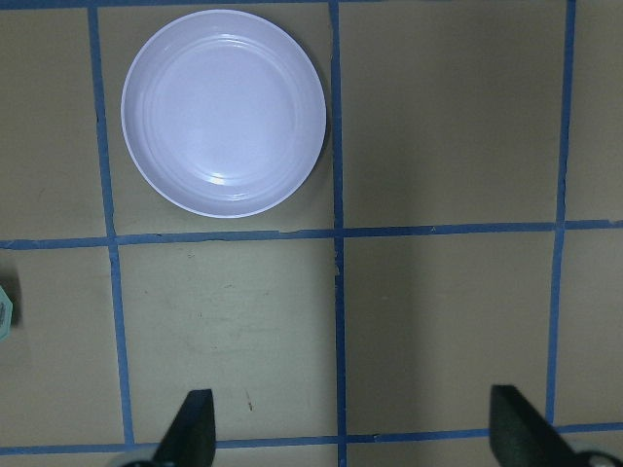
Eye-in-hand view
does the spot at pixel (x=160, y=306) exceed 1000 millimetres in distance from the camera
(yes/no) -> No.
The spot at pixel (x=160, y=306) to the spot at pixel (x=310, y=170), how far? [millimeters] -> About 223 millimetres.
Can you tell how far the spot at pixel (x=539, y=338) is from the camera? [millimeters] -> About 511 millimetres.
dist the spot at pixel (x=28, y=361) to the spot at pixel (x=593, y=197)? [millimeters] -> About 649 millimetres.
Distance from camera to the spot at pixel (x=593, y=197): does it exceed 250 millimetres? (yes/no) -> Yes.
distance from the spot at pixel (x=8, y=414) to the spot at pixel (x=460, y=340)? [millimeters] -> About 521 millimetres.
